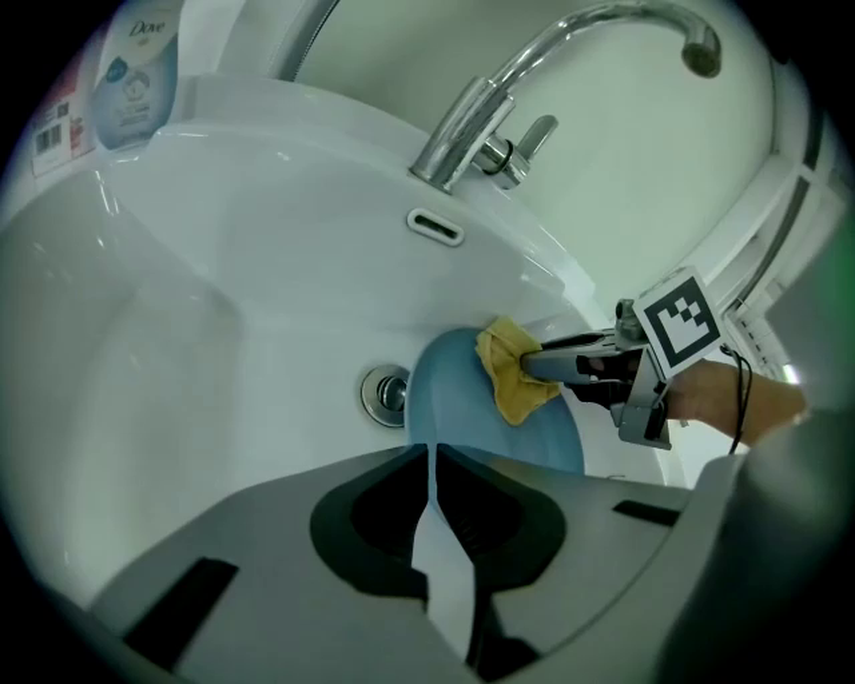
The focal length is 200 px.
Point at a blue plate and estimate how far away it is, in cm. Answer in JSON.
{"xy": [449, 405], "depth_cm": 20.0}
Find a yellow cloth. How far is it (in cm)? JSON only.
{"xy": [500, 348], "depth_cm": 23.1}
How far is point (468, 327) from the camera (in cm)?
24.1
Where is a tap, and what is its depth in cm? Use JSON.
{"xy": [452, 155], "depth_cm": 13.8}
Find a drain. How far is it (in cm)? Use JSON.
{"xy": [384, 385], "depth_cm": 18.3}
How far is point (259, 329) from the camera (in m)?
0.138
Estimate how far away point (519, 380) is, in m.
0.224
